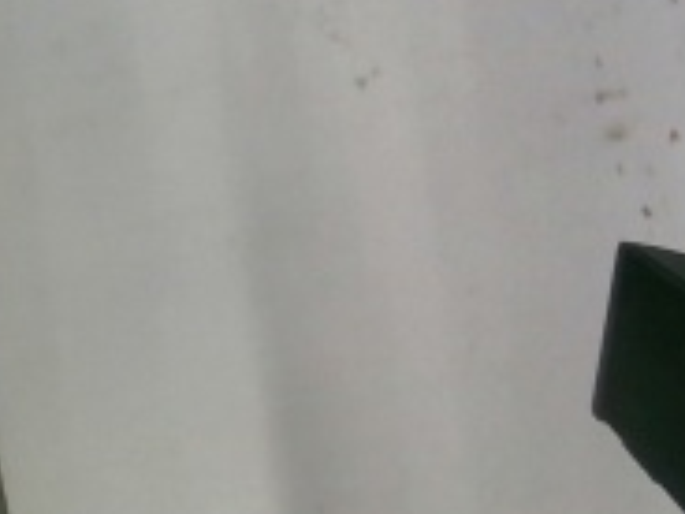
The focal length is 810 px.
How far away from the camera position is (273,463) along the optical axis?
221 millimetres

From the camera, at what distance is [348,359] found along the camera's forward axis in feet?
0.73

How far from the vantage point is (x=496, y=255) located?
22.6 centimetres

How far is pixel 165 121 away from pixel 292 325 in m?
0.07

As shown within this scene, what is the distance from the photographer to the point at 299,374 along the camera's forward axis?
22.2 centimetres

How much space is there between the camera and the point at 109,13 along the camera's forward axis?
220 mm

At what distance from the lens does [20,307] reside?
21.7cm

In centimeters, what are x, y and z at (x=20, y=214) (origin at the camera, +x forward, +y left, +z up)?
(21.7, 9.1, 1.2)

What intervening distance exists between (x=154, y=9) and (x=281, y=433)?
123 millimetres

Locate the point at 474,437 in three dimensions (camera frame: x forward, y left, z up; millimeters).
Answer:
(225, -34, -48)

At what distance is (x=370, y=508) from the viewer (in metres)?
0.22

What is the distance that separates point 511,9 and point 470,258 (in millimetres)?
69

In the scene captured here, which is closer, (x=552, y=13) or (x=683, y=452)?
(x=683, y=452)

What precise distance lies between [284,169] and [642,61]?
0.326 ft

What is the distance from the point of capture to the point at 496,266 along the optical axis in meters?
0.23

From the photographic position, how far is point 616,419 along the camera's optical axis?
107 mm

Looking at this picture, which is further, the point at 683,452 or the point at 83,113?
the point at 83,113

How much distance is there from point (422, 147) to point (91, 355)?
0.11m

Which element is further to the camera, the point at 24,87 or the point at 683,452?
the point at 24,87

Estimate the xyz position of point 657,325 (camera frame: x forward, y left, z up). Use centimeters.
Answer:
(9.7, -3.5, -0.8)

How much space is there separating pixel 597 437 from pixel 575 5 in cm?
11.6
